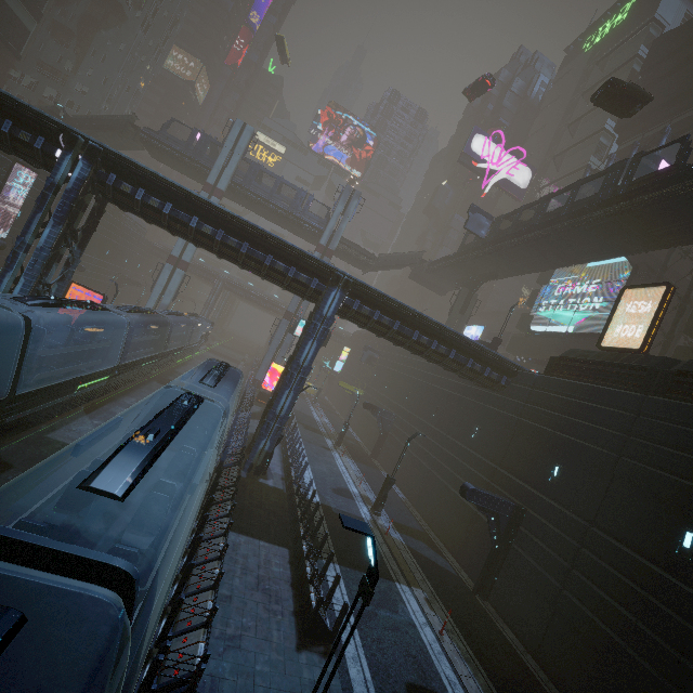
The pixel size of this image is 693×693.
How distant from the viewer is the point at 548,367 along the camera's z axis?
20.6 meters

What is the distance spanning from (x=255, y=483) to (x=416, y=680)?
35.1 feet

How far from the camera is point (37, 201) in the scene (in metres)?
15.9

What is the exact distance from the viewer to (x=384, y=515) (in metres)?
21.8

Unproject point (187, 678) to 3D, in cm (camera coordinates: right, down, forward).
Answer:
(-321, 672, 702)

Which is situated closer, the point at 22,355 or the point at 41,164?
the point at 22,355

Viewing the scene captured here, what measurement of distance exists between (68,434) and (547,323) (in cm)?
4018

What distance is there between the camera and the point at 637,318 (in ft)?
98.0

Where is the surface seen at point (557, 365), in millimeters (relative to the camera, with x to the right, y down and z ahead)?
(12346, 1111, 20312)

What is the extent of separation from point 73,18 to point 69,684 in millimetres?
83778

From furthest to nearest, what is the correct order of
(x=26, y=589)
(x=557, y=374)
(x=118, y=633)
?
1. (x=557, y=374)
2. (x=118, y=633)
3. (x=26, y=589)

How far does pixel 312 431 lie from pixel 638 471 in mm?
25597

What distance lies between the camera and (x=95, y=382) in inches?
692

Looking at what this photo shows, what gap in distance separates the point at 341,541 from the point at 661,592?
11.8m

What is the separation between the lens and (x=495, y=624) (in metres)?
15.5

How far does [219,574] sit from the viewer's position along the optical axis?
9391 mm

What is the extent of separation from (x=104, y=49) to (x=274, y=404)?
70462 millimetres

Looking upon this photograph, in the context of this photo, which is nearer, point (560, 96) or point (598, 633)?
point (598, 633)

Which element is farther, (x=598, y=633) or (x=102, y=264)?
(x=102, y=264)

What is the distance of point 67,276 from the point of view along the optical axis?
18.6 m

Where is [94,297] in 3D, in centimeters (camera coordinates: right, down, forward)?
(-3737, -731, 5144)

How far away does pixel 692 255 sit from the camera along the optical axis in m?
32.8

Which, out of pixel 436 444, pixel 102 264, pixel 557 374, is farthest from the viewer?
pixel 102 264
